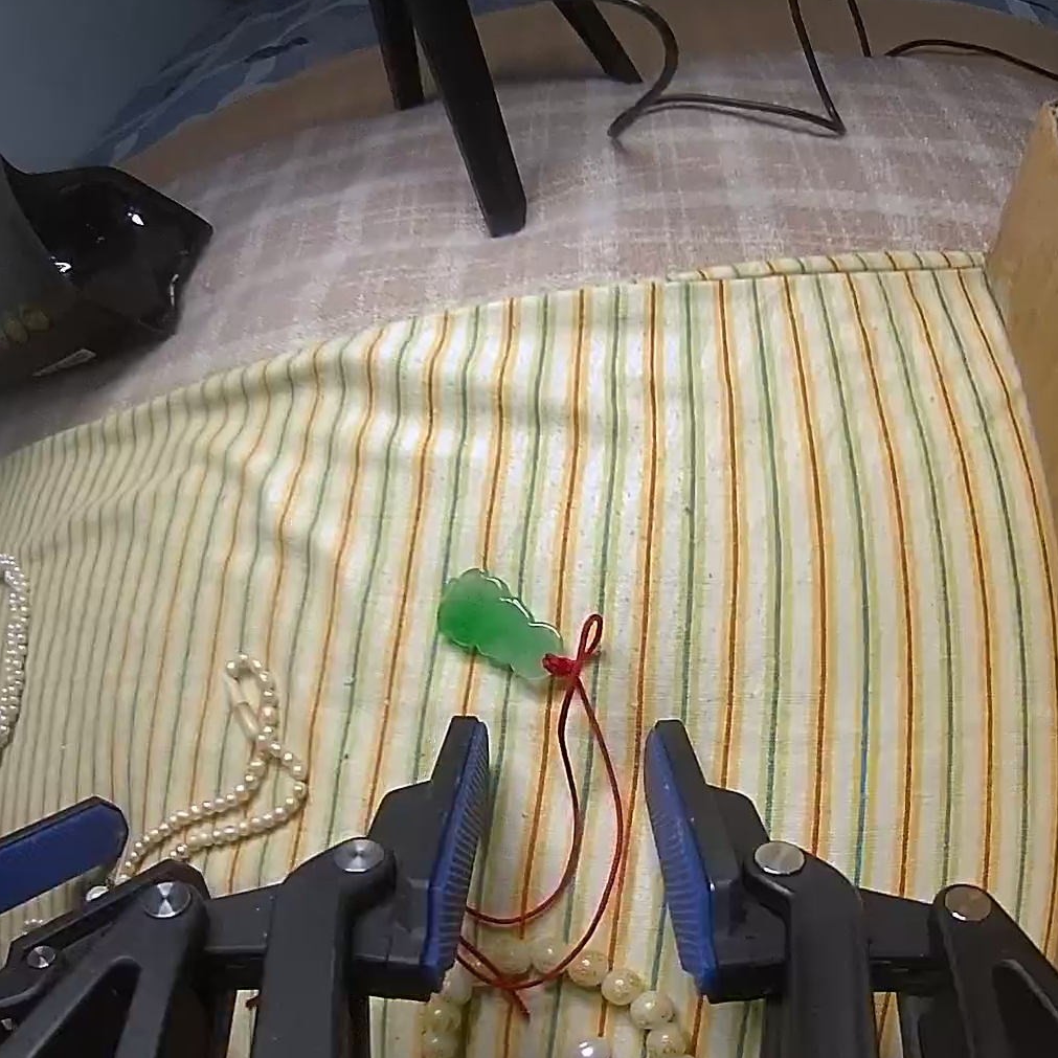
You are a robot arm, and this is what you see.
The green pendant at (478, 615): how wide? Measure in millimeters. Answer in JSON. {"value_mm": 14}
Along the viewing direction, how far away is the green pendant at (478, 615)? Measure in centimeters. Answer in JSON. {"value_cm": 13.8}
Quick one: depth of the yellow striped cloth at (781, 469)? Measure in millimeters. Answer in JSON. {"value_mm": 135}
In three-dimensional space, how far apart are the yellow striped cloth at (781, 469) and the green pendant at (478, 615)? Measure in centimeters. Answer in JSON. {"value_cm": 7.4}
